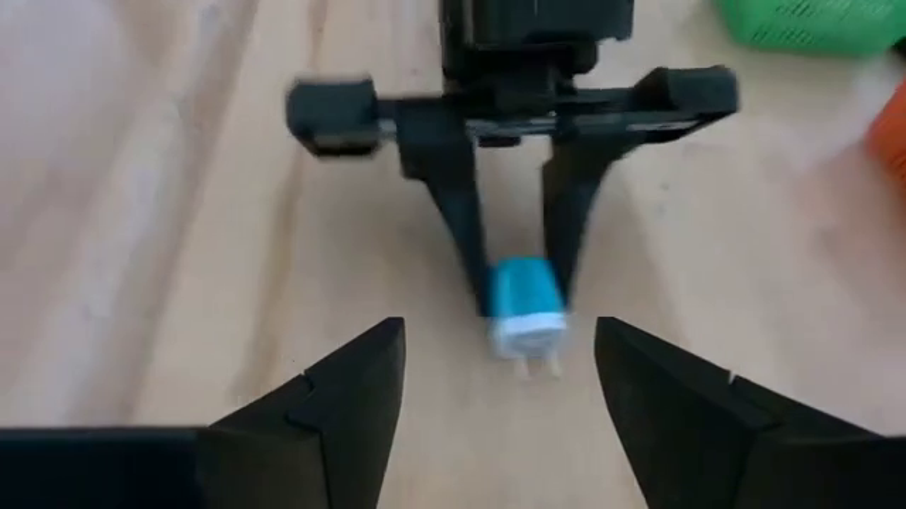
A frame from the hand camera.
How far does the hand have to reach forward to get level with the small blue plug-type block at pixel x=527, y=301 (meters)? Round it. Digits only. 0.07
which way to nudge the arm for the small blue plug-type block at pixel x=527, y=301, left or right right
